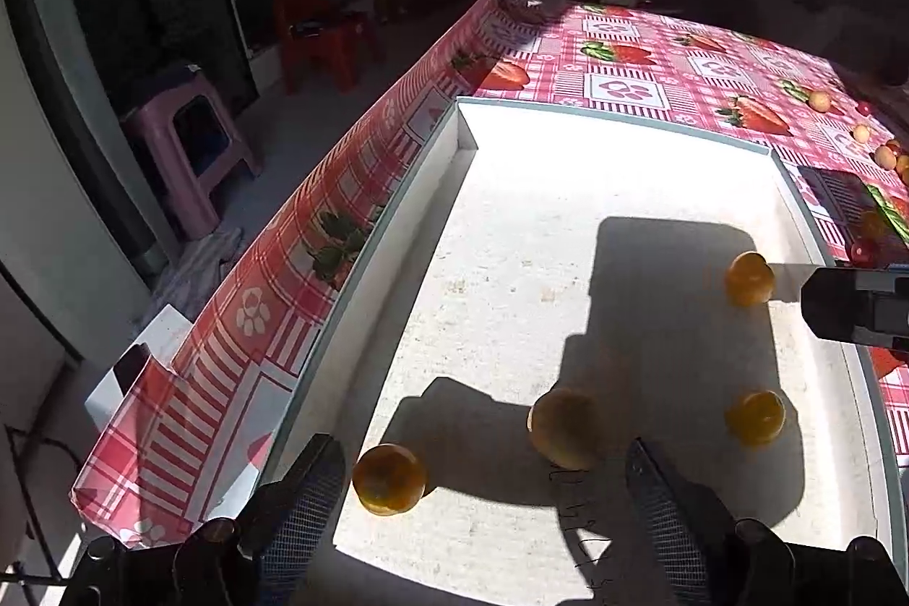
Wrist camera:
Measured in 3D, the distance from the white tray near (545, 246) to the dull yellow fruit near (561, 419) is 10.3 centimetres.
The width across the dull yellow fruit near (561, 419) works out to 2.2 centimetres.
